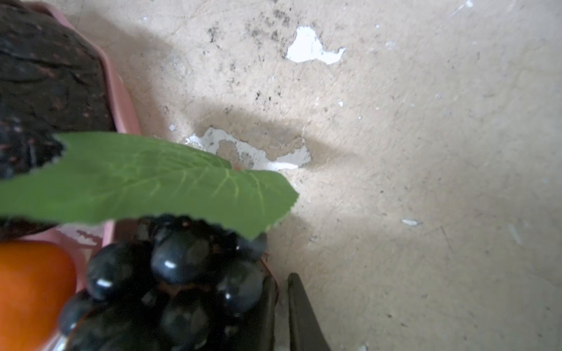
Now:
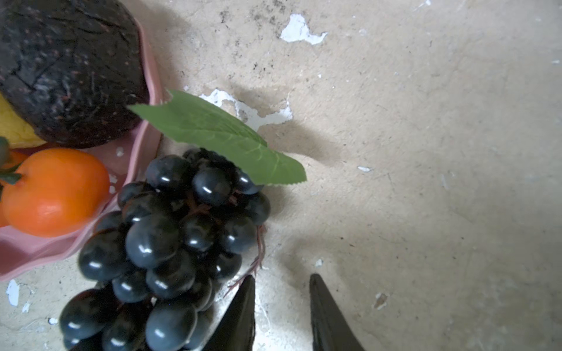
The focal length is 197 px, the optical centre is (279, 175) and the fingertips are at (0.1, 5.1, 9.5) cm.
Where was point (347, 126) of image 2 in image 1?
[383, 167]
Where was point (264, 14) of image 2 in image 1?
[264, 28]
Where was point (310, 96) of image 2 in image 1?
[331, 131]
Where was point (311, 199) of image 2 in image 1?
[344, 265]
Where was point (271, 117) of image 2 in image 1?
[283, 160]
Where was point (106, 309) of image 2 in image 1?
out of view
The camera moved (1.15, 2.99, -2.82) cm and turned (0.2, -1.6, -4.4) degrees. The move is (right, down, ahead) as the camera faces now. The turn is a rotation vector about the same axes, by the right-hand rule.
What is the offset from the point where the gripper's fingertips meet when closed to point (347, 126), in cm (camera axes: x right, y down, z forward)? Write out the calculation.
In image 1: (383, 167)
Lens distortion: small
Without the rotation = (383, 167) rotated by (-0.2, 1.6, 4.4) degrees = (390, 176)
Shift in y = 176 - 126 = 50 px
Pixels from centre = 176 - 175 = 1 px
Depth = (focal length * move down - pixels from centre * move ahead) / shift = (197 * 2.99 - 1 * (-2.82)) / 50 = (589.03 - (-2.82)) / 50 = 591.85 / 50 = 11.8 cm
Right of the camera ≈ 4.1 cm
Down from the camera ≈ -2.7 cm
Offset = (right, down, depth) - fingertips = (4.1, -2.7, 11.8) - (0.1, 5.1, 9.5) = (4.0, -7.8, 2.3) cm
If I closed now, would that point be between the fingertips? no
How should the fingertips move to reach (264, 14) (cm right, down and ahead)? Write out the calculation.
In image 1: (264, 28)
Lens distortion: small
Without the rotation = (264, 28) rotated by (-0.2, 1.6, 4.4) degrees = (281, 29)
Shift in x = 281 - 264 = 17 px
Pixels from centre = 281 - 279 = 2 px
Depth = (focal length * move right - pixels from centre * move ahead) / shift = (197 * 1.15 - 2 * (-2.82)) / 17 = (226.55 - (-5.64)) / 17 = 232.19 / 17 = 13.7 cm
Right of the camera ≈ -1.0 cm
Down from the camera ≈ -10.4 cm
Offset = (right, down, depth) - fingertips = (-1.0, -10.4, 13.7) - (0.1, 5.1, 9.5) = (-1.1, -15.5, 4.2) cm
If I closed now, would that point be between the fingertips? no
